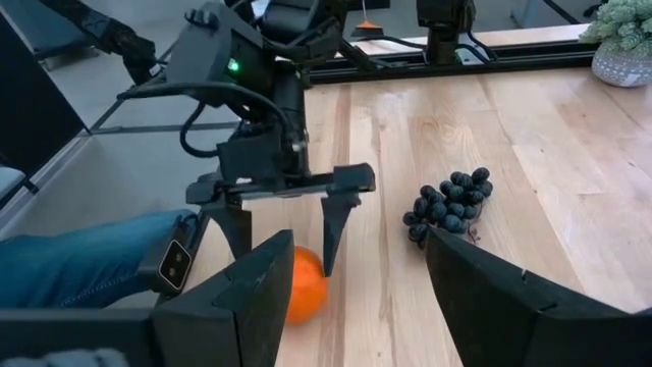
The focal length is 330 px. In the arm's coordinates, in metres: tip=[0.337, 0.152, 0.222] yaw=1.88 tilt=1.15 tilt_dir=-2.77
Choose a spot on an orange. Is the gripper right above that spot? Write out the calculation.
Orange: pixel (309, 297)
Going straight down, the gripper lands: below the picture
Gap right in the picture ≈ -0.054 m
Gap up in the picture ≈ 0.077 m
Picture right, in the arm's axes = (cos(yaw), sin(yaw)) = (cos(1.88), sin(1.88)) = (-0.304, 0.953)
Picture up, in the arm's axes = (-sin(yaw), cos(yaw)) = (-0.953, -0.304)
Move = gap right * picture right + gap up * picture up = -0.054 * (-0.304, 0.953) + 0.077 * (-0.953, -0.304) = (-0.057, -0.075) m
New position = tip + move = (0.337, 0.152) + (-0.057, -0.075) = (0.280, 0.077) m
Length of the move = sqrt((-0.057)^2 + (-0.075)^2) = 0.094 m
Lined up (within 0.02 m)? 0.094 >= 0.02, so no
